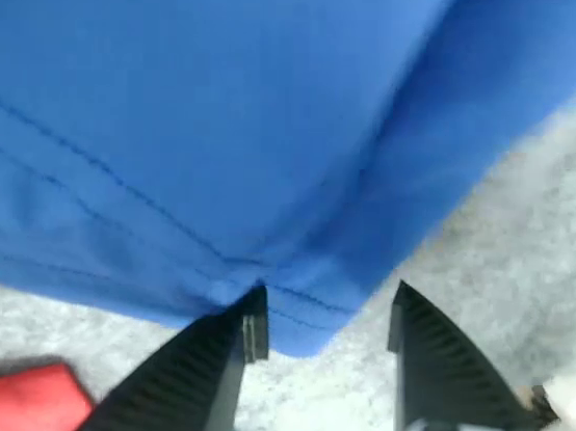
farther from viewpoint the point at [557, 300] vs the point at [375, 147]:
point at [557, 300]
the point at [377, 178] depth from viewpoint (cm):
10.8
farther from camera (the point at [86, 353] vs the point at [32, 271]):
point at [86, 353]
